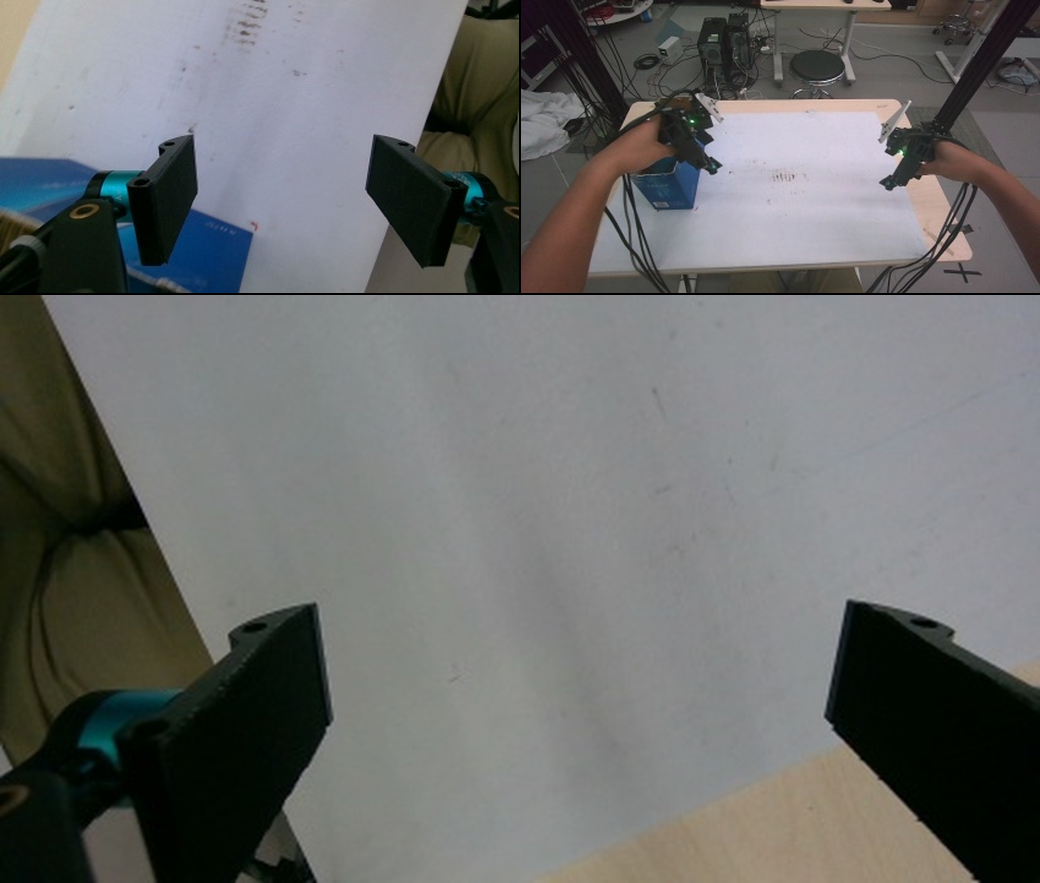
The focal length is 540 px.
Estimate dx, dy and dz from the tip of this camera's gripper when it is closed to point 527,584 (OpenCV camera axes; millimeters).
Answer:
(-5, -8, 130)

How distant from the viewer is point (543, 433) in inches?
9.51

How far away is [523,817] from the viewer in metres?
0.245

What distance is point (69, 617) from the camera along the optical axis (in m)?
0.357

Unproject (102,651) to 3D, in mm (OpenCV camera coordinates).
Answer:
(-279, 42, 354)

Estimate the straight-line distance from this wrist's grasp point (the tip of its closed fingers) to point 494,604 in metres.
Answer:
0.132

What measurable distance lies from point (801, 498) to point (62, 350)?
1.553 feet

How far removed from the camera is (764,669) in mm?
244

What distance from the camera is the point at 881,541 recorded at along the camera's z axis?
243mm

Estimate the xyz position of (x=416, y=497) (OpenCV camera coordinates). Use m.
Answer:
(-0.047, -0.041, 0.242)

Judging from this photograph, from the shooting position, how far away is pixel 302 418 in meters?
0.241

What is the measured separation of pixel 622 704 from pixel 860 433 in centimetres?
16.5

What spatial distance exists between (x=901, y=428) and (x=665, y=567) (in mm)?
125

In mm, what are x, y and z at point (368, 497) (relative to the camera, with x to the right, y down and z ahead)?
(-68, -41, 242)

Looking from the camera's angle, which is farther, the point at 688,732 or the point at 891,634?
the point at 688,732

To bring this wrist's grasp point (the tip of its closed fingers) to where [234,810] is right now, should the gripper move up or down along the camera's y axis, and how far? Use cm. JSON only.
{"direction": "down", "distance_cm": 2.3}

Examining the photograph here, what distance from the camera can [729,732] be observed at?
0.245m

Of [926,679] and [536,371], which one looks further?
[536,371]

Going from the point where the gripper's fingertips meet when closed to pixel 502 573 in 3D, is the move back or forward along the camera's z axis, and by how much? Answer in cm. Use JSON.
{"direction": "forward", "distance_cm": 13.0}

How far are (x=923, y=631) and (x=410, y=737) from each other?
207 mm

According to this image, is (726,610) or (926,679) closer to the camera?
(926,679)

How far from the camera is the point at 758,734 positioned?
0.245 meters

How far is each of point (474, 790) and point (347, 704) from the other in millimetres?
70

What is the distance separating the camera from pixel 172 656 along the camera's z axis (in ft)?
1.173

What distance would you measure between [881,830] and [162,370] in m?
0.401
